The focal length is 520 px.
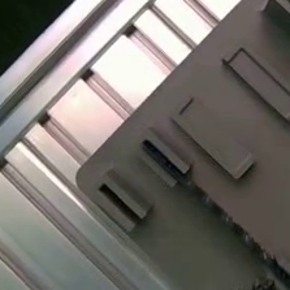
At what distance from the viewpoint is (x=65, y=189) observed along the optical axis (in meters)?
0.342

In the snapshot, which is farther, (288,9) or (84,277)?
(84,277)

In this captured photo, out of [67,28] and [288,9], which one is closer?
[288,9]

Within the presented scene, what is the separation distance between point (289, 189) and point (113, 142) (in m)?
0.114

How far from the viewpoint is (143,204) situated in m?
0.315

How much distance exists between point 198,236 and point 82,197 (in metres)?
0.078

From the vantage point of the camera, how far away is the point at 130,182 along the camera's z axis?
32.9cm

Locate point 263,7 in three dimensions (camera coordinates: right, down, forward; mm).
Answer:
(75, -87, 314)

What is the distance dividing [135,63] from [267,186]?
4.52 inches

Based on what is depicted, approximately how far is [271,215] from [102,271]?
0.371 feet

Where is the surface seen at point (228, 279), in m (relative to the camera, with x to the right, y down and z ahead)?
(0.052, 0.083, 0.325)

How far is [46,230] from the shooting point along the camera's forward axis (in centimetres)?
34.4

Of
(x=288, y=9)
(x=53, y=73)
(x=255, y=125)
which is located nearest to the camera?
(x=288, y=9)

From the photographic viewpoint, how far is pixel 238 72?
30.9cm

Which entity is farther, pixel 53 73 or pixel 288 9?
pixel 53 73

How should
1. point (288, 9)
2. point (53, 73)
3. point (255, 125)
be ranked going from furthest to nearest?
1. point (53, 73)
2. point (255, 125)
3. point (288, 9)

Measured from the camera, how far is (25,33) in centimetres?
116.0

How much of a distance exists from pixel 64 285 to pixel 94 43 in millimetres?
156

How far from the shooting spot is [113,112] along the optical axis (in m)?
0.336

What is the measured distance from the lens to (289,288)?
29.9cm

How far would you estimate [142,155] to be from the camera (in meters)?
0.304

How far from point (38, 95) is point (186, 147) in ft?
0.336

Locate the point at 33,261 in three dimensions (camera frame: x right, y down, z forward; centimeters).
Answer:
(-7.0, 7.4, 34.6)
